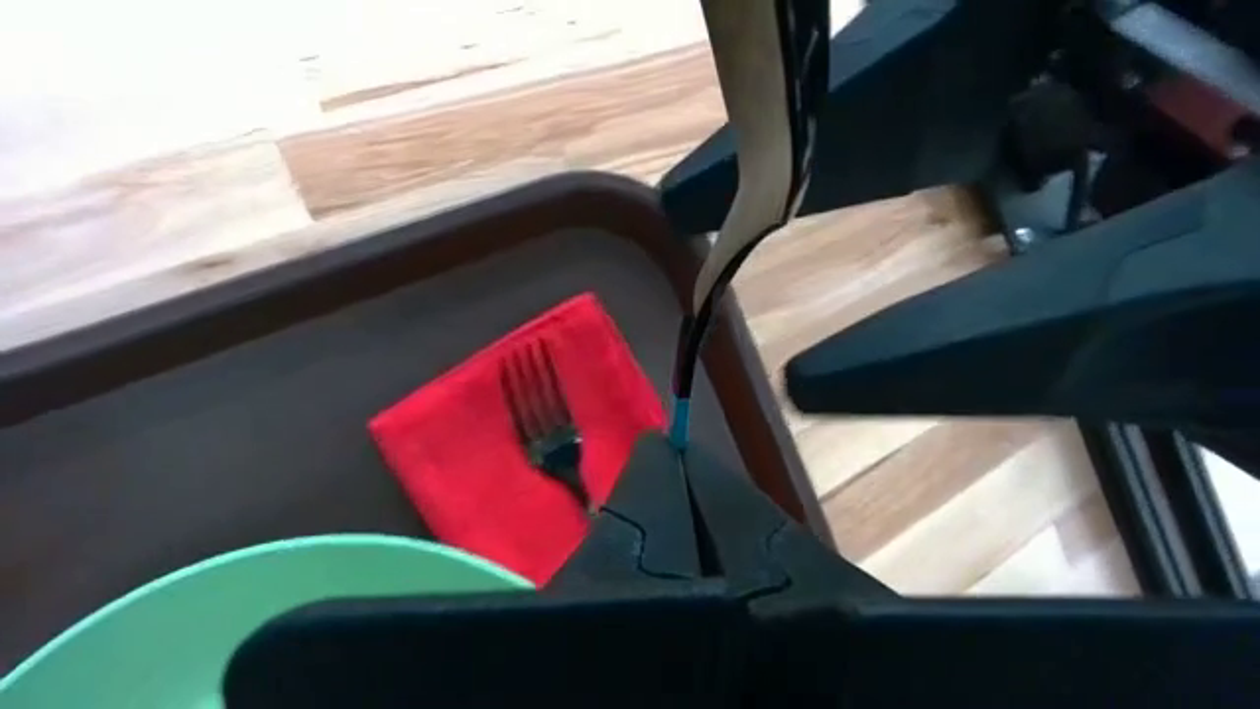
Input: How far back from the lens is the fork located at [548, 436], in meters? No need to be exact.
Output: 0.29 m
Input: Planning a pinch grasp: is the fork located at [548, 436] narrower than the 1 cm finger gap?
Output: no
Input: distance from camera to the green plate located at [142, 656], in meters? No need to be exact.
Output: 0.21 m
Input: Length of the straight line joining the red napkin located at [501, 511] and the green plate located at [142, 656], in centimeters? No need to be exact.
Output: 13 cm
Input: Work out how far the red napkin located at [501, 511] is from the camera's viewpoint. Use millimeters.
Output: 279 mm
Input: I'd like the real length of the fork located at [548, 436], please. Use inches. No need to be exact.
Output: 3 in
